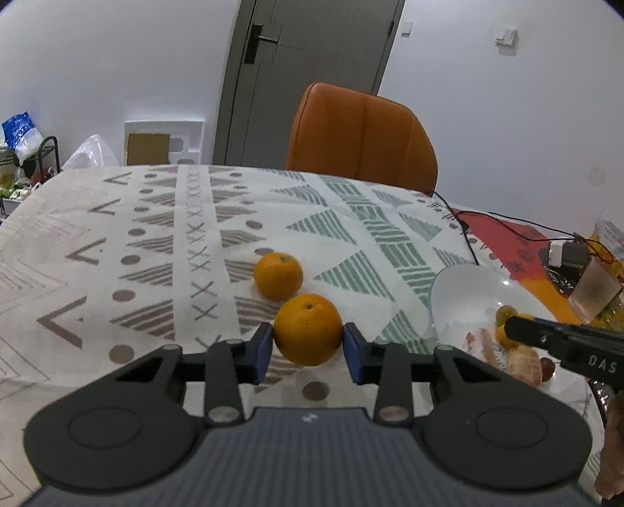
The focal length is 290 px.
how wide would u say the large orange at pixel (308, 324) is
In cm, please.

approx. 3.3 cm

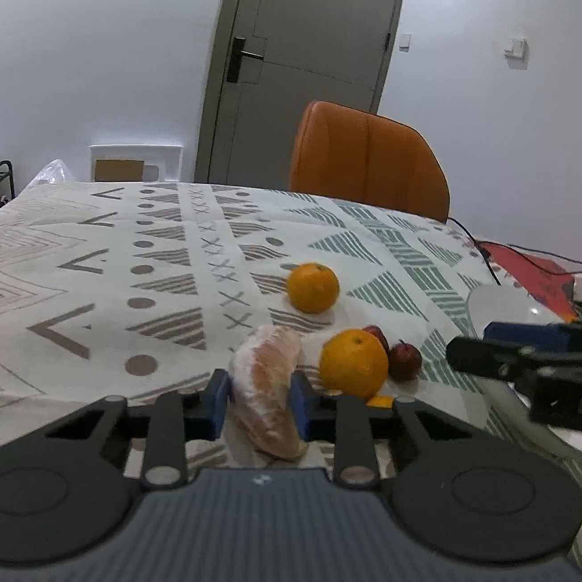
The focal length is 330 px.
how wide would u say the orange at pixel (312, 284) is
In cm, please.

approx. 3.8 cm

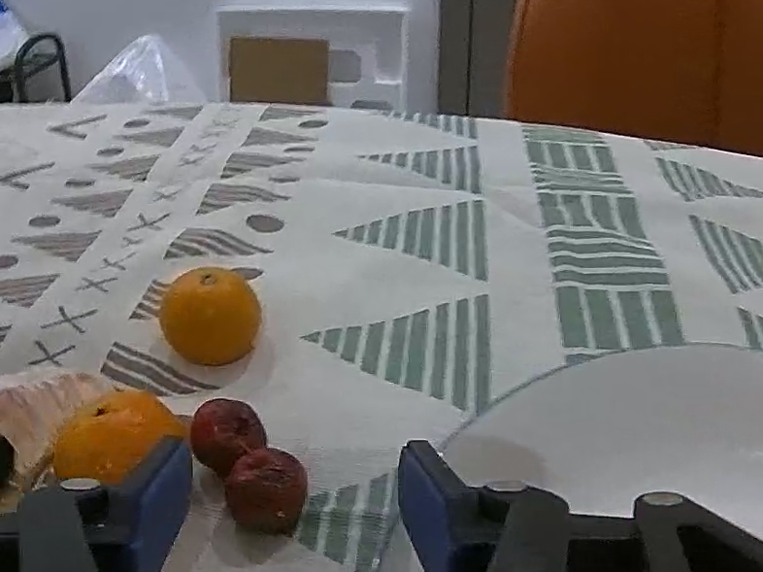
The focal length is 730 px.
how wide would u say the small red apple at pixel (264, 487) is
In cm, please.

approx. 2.4 cm

